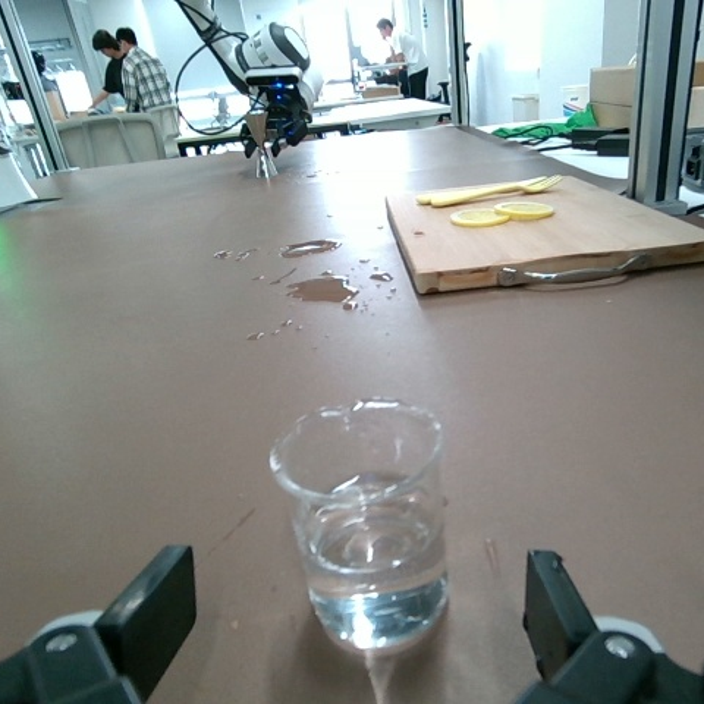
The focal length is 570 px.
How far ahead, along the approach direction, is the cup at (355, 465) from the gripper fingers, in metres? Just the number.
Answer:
0.083
